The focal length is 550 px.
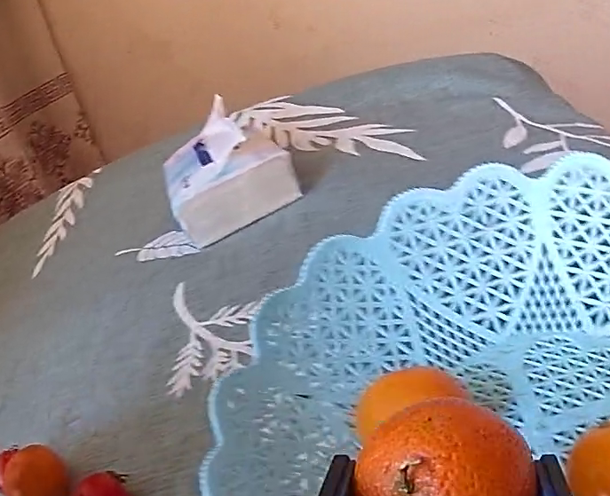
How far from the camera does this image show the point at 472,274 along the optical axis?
237 mm

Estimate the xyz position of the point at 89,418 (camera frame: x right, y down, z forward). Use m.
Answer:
(-0.134, 0.094, 0.300)

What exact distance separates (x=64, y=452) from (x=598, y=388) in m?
0.283

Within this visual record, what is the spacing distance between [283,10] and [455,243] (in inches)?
39.32

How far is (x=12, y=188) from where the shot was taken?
88.0 cm

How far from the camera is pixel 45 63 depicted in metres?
1.092

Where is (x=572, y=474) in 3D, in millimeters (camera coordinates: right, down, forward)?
(75, 64, 133)

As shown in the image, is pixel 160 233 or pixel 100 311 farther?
pixel 160 233

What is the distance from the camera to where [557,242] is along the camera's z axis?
221 millimetres

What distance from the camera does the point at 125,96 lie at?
119.3cm

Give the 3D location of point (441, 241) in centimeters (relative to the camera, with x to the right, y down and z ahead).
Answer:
(6.1, -0.3, 24.2)

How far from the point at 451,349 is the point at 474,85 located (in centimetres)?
33.7

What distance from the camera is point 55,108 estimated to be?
1130mm

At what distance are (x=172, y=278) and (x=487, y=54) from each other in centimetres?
38.5

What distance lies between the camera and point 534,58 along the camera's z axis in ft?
3.596

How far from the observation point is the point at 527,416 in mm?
183

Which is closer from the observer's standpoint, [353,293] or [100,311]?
[353,293]

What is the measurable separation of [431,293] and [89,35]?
1172 mm

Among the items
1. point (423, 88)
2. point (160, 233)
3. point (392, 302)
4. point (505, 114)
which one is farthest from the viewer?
point (423, 88)

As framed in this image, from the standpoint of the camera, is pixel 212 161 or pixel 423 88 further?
pixel 423 88

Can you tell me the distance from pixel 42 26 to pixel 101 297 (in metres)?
0.953

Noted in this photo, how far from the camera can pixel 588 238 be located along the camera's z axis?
21.2 centimetres

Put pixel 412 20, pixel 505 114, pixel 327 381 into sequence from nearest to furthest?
pixel 327 381, pixel 505 114, pixel 412 20
